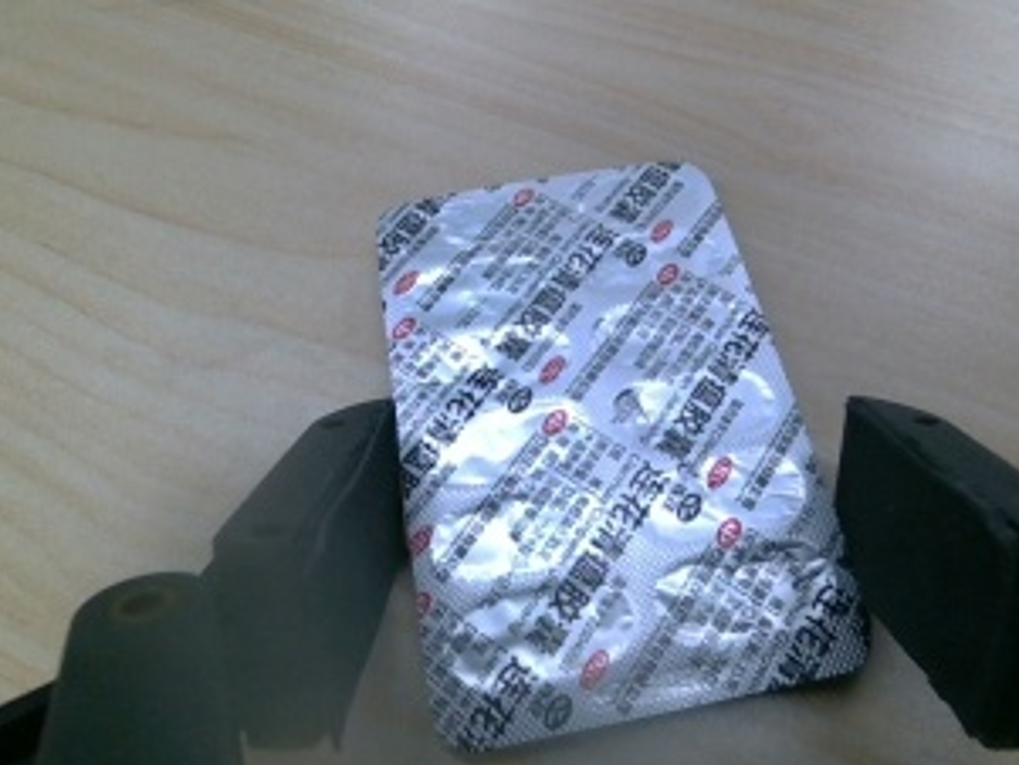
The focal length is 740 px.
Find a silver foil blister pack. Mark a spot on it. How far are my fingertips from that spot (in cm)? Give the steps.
Where the fingertips would meet: pixel (612, 448), depth ≈ 11.2 cm
Silver foil blister pack: pixel (638, 594), depth ≈ 9.4 cm
Ahead = object depth − fingertip depth = 9.4 − 11.2 = -1.8 cm
Right of the fingertips ≈ 0.2 cm
Down from the fingertips ≈ 1.7 cm
Straight-line distance = √(ahead² + right² + down²) = √((-1.8)² + 0.2² + 1.7²) = 2.5 cm
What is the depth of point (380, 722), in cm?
9.6
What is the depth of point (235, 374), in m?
0.12
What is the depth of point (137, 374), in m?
0.12
